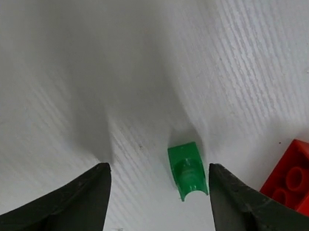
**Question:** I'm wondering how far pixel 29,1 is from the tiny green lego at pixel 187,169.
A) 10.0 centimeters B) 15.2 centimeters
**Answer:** A) 10.0 centimeters

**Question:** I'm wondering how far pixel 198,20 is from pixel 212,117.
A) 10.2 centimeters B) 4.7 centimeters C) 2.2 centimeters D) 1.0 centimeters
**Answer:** B) 4.7 centimeters

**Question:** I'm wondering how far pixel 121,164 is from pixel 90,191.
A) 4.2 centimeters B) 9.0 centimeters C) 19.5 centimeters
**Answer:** A) 4.2 centimeters

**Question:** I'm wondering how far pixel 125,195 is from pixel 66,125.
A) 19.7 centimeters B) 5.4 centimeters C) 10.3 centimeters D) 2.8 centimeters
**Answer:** B) 5.4 centimeters

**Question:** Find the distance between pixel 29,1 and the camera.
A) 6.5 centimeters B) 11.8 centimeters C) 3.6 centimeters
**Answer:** B) 11.8 centimeters

